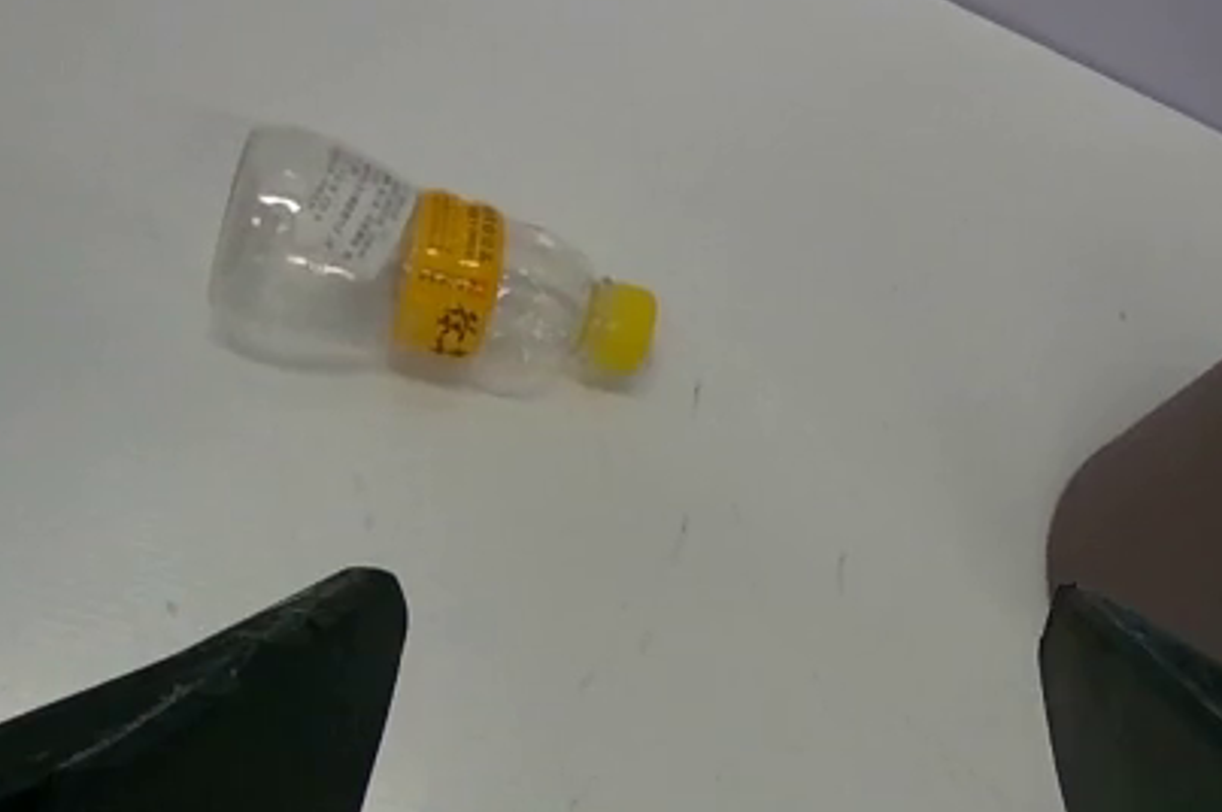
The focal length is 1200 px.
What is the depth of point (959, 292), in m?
0.53
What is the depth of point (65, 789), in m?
0.08
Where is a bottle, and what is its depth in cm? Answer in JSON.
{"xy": [344, 265], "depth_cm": 37.3}
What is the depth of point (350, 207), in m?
0.37
